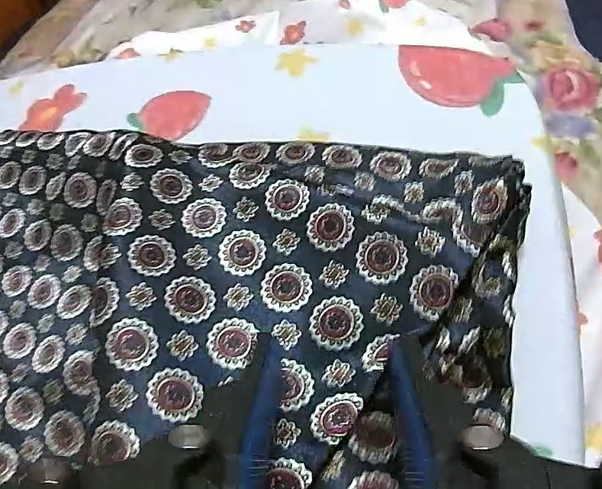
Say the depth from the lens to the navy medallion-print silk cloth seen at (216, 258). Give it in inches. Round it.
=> It's about 7 inches away.
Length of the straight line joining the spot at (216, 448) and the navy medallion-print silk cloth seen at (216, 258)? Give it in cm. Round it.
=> They're about 10 centimetres apart.
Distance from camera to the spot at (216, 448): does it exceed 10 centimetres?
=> no
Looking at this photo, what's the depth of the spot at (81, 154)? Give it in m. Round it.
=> Its depth is about 0.22 metres.
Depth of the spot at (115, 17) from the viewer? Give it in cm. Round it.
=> About 98 centimetres.
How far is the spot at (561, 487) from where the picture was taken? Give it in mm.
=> Looks like 68 millimetres.
